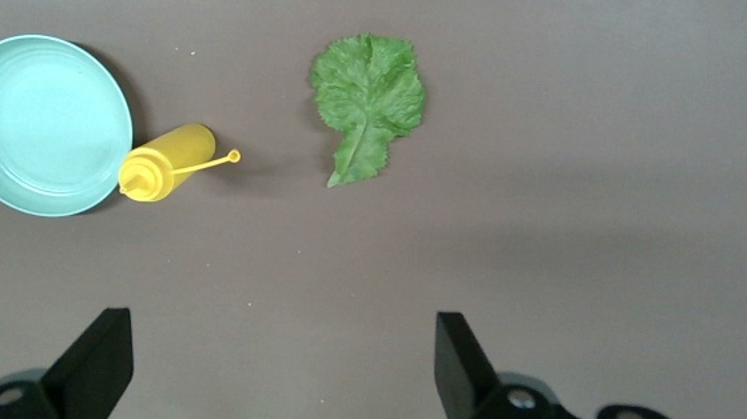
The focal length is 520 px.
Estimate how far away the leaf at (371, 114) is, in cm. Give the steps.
True size ≈ 14.3 cm
Endpoints: (359, 36), (381, 169)
Size in the image = √((381 − 359)² + (169 − 36)²) = 135 px
Depth = focal length × true size / size in the image = 520 × 14.3 / 135 = 55.1 cm
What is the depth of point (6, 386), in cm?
10.8
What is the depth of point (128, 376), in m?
0.15
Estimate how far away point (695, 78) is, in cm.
53.2
